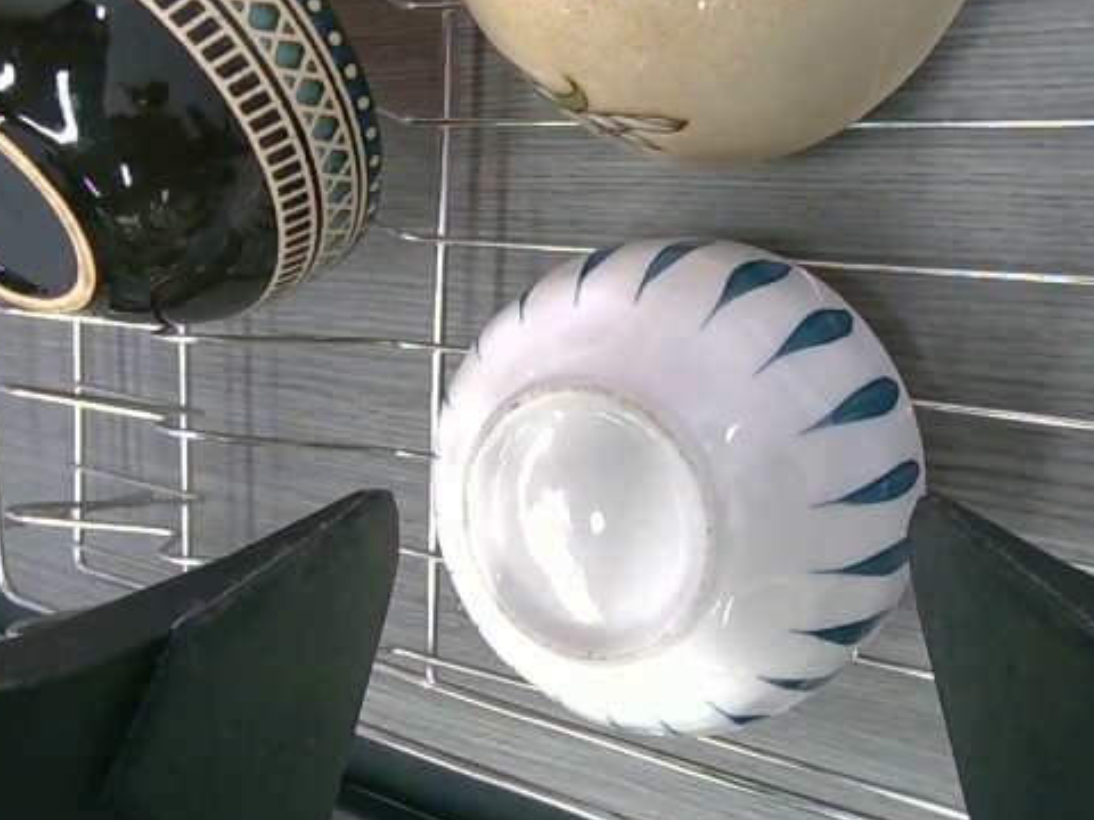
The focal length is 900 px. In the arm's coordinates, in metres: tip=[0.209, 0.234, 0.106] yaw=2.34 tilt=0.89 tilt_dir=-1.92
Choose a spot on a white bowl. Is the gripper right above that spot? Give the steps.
White bowl: at (678, 472)
Spot straight below the gripper: (679, 503)
Gap right in the image: about 0.000 m
Gap up in the image: about 0.006 m
Image right, in the arm's axes = (cos(yaw), sin(yaw)) = (cos(2.34), sin(2.34)) = (-0.696, 0.718)
Image up, in the arm's axes = (-sin(yaw), cos(yaw)) = (-0.718, -0.696)
Move = gap right * image right + gap up * image up = 0.000 * (-0.696, 0.718) + 0.006 * (-0.718, -0.696) = (-0.004, -0.004) m
Goal = tip + move = (0.209, 0.234) + (-0.004, -0.004) = (0.205, 0.230) m
Distance to move = sqrt((-0.004)^2 + (-0.004)^2) = 0.006 m
Lined up (within 0.02 m)? 0.006 < 0.02, so yes
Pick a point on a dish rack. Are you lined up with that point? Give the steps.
Dish rack: at (131, 525)
Spot straight below the gripper: (679, 503)
Gap right in the image: about -0.276 m
Gap up in the image: about -0.050 m
Image right, in the arm's axes = (cos(yaw), sin(yaw)) = (cos(2.34), sin(2.34)) = (-0.696, 0.718)
Image up, in the arm's axes = (-sin(yaw), cos(yaw)) = (-0.718, -0.696)
Move = gap right * image right + gap up * image up = -0.276 * (-0.696, 0.718) + (-0.050) * (-0.718, -0.696) = (0.228, -0.163) m
Goal = tip + move = (0.209, 0.234) + (0.228, -0.163) = (0.437, 0.071) m
Distance to move = sqrt(0.228^2 + (-0.163)^2) = 0.280 m
Lined up (within 0.02 m)? 0.280 >= 0.02, so no
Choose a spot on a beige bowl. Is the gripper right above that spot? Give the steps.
Beige bowl: at (719, 12)
Spot straight below the gripper: (679, 503)
Gap right in the image: about 0.005 m
Gap up in the image: about 0.086 m
Image right, in the arm's axes = (cos(yaw), sin(yaw)) = (cos(2.34), sin(2.34)) = (-0.696, 0.718)
Image up, in the arm's axes = (-sin(yaw), cos(yaw)) = (-0.718, -0.696)
Move = gap right * image right + gap up * image up = 0.005 * (-0.696, 0.718) + 0.086 * (-0.718, -0.696) = (-0.065, -0.056) m
Goal = tip + move = (0.209, 0.234) + (-0.065, -0.056) = (0.144, 0.178) m
Distance to move = sqrt((-0.065)^2 + (-0.056)^2) = 0.086 m
Lined up (within 0.02 m)? 0.086 >= 0.02, so no
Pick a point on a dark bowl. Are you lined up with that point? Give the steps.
Dark bowl: at (156, 146)
Spot straight below the gripper: (679, 503)
Gap right in the image: about -0.099 m
Gap up in the image: about 0.065 m
Image right, in the arm's axes = (cos(yaw), sin(yaw)) = (cos(2.34), sin(2.34)) = (-0.696, 0.718)
Image up, in the arm's axes = (-sin(yaw), cos(yaw)) = (-0.718, -0.696)
Move = gap right * image right + gap up * image up = -0.099 * (-0.696, 0.718) + 0.065 * (-0.718, -0.696) = (0.022, -0.116) m
Goal = tip + move = (0.209, 0.234) + (0.022, -0.116) = (0.231, 0.118) m
Distance to move = sqrt(0.022^2 + (-0.116)^2) = 0.118 m
Lined up (within 0.02 m)? 0.118 >= 0.02, so no
